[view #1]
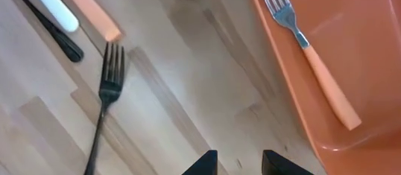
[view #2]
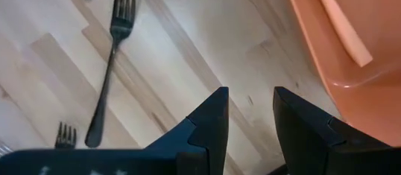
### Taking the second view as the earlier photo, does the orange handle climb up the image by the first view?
no

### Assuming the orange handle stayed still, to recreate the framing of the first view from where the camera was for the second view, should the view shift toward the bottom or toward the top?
toward the top

